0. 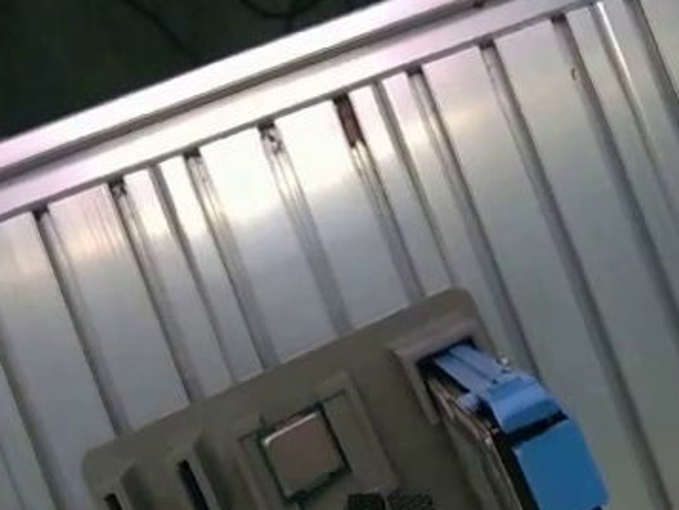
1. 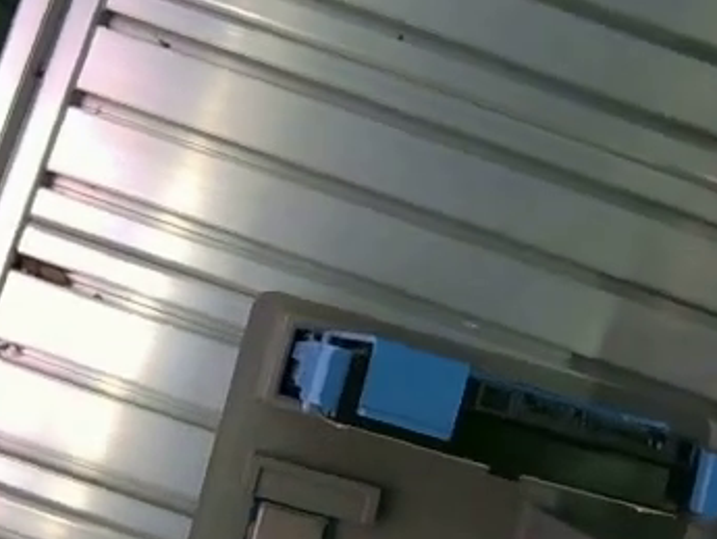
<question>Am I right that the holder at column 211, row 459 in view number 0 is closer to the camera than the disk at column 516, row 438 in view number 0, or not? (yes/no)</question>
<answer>no</answer>
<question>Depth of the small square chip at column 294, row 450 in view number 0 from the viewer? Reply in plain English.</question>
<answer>Depth: 35.8 cm.</answer>
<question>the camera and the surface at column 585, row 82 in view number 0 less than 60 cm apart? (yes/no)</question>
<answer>yes</answer>
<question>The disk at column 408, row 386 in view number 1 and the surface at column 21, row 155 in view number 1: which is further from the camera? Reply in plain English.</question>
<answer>The surface at column 21, row 155 in view number 1 is the farther one.</answer>
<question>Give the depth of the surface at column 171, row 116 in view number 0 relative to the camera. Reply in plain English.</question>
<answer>38.2 cm from the camera.</answer>
